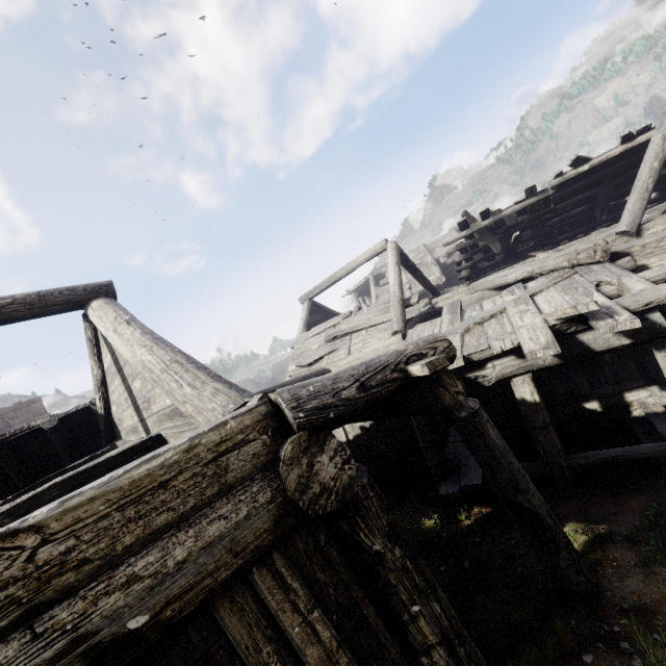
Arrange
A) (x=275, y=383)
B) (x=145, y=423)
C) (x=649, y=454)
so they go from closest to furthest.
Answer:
(x=145, y=423) → (x=649, y=454) → (x=275, y=383)

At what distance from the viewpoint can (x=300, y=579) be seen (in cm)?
211

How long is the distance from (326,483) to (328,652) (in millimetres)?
957

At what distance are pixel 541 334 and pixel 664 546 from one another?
3121 mm

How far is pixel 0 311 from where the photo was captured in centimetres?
505

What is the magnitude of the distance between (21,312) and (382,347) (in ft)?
26.0

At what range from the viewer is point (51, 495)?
3.23m

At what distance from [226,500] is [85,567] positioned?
691 mm

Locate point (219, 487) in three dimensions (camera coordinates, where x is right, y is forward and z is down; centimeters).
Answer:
(-69, 202, 94)

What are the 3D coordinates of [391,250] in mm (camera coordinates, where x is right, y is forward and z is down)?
(2248, 12734, -3164)

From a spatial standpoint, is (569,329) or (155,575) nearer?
(155,575)

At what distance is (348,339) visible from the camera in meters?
11.2

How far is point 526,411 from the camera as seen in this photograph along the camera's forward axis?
6.55 m

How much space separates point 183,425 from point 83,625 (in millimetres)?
2038

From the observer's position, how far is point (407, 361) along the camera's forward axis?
3.33 meters

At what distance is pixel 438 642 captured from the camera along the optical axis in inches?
97.3

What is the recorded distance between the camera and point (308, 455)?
2295 mm

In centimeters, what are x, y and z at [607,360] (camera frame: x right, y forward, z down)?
(631, 766, 63)

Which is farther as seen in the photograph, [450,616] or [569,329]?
[569,329]

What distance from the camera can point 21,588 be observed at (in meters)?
1.47

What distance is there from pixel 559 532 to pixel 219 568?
4.03 meters

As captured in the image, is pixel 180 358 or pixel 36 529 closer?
pixel 36 529

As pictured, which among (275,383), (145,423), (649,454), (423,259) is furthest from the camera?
(275,383)
